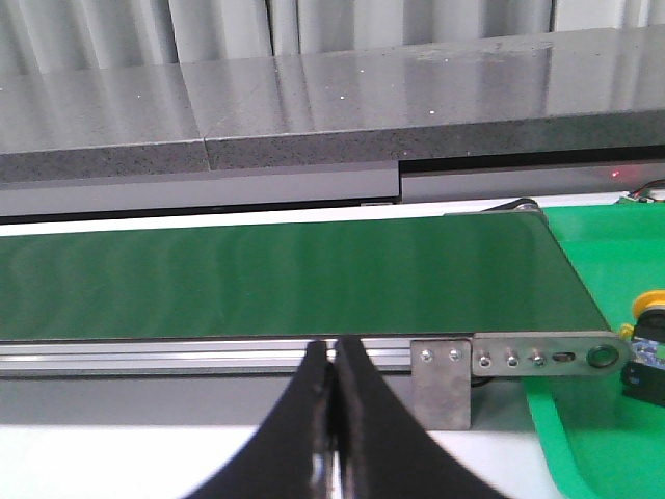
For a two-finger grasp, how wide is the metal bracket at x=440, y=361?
approx. 3.2 cm
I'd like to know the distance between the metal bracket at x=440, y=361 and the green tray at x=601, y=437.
approx. 10.6 cm
